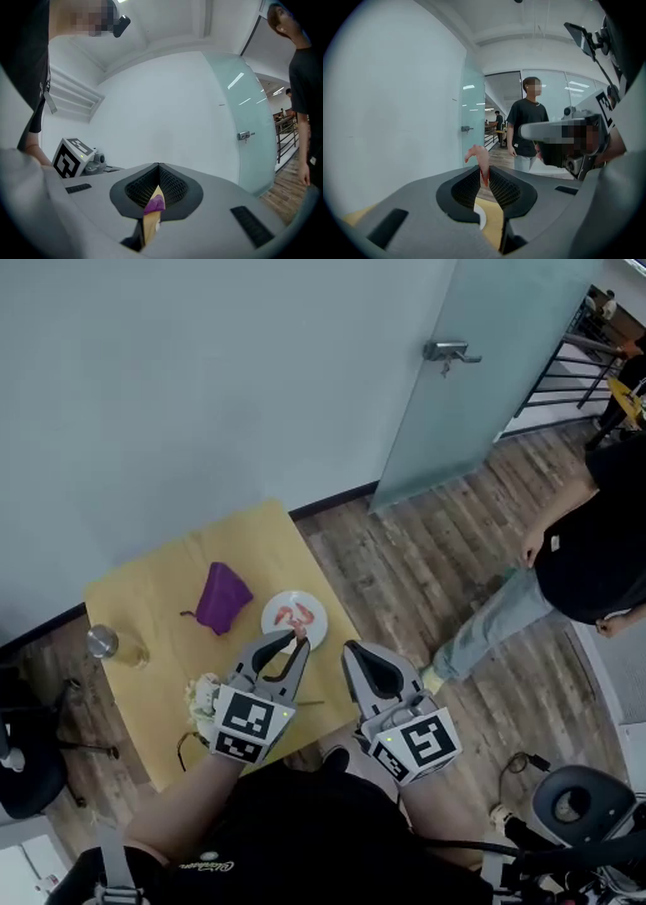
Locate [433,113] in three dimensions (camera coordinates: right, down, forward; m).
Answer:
(-0.533, -0.155, 0.704)

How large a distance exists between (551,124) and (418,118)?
2.739 feet

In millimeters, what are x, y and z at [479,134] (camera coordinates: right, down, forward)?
(-96, 133, 1575)

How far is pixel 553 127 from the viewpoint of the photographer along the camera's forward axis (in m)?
0.080

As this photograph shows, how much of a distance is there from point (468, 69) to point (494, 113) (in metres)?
2.593

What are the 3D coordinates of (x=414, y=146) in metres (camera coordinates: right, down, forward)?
(-0.616, 0.160, 0.528)

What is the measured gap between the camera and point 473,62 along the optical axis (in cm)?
120.7

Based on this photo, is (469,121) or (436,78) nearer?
(436,78)

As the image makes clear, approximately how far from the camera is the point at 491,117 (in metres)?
3.637

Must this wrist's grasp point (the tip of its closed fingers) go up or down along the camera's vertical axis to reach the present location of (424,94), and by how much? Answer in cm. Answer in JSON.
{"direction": "up", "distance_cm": 37.2}

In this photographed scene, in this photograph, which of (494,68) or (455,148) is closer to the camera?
(455,148)

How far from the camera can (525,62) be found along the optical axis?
133.6 cm

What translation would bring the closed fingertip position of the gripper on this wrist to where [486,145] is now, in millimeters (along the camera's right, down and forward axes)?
(72, 675, 3007)

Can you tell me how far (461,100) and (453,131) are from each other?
49.1 cm

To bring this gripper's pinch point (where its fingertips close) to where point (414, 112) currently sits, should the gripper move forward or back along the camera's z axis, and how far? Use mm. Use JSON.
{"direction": "forward", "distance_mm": 408}

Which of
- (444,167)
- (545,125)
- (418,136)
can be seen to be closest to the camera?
(545,125)

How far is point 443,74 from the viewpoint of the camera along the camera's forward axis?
73.5cm

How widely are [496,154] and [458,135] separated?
1791mm

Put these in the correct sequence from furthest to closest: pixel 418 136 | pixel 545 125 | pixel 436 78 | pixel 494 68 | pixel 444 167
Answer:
pixel 494 68 > pixel 444 167 > pixel 436 78 > pixel 418 136 > pixel 545 125

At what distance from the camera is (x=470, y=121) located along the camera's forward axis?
4.213 ft

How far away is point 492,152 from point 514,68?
2.631m

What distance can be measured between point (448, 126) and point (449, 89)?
470 mm

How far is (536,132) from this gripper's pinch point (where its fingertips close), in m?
0.082

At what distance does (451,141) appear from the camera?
982 millimetres

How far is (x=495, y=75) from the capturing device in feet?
5.698

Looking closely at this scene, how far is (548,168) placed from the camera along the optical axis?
1.291 m
